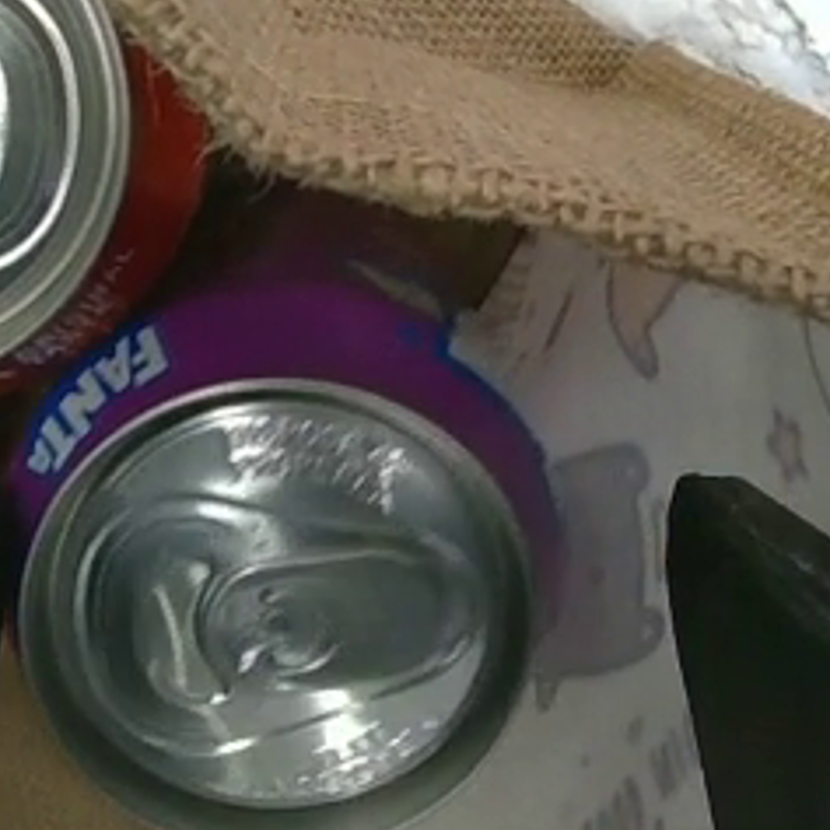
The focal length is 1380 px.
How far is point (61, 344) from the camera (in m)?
0.139
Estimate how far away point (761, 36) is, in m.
0.249
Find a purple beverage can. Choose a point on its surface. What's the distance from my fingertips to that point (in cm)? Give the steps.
Where the fingertips would meet: pixel (339, 498), depth ≈ 14.9 cm
Purple beverage can: pixel (292, 516), depth ≈ 13.7 cm
Forward = object depth − fingertip depth = 13.7 − 14.9 = -1.2 cm
Right of the fingertips ≈ -0.4 cm
Down from the fingertips ≈ 0.0 cm
Distance = √(forward² + right² + down²) = √((-1.2)² + (-0.4)² + 0.0²) = 1.3 cm
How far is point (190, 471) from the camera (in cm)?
13.5
